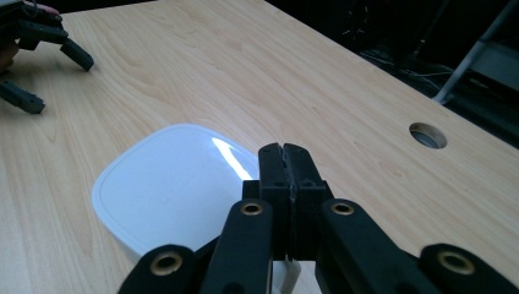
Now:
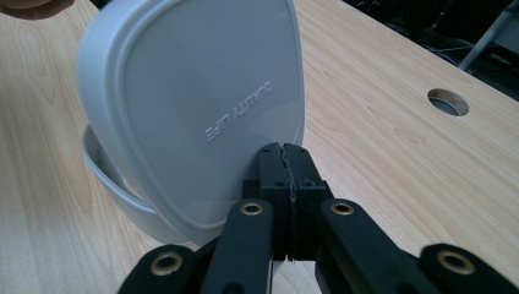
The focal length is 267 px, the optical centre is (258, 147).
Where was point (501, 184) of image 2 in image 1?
[478, 215]
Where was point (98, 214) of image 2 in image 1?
[98, 255]
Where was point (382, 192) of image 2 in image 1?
hidden
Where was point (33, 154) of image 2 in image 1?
[35, 195]
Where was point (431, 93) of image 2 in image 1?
[412, 127]
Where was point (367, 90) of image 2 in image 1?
[353, 125]
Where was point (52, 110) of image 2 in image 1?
[53, 150]
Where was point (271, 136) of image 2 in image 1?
hidden
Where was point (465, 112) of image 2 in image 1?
[444, 144]
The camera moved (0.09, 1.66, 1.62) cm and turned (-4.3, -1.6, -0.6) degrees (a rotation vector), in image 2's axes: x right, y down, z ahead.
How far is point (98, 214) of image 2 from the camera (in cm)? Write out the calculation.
Match in image 1: (98, 255)
Lens distortion: small
Without the rotation = (98, 255) rotated by (4.3, 1.6, 0.6) degrees = (111, 229)
Parallax in y = 229 - 214 = 15 px
Pixels from centre = 229 - 147 = 82 px
Depth = (focal length * move down - pixels from centre * move ahead) / parallax = (267 * 1.66 - 82 * 1.62) / 15 = (443.22 - 132.84) / 15 = 310.38 / 15 = 20.7 cm
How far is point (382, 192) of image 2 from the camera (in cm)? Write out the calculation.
Match in image 1: hidden, so can't triangulate
Depth by eye: about 23.6 cm
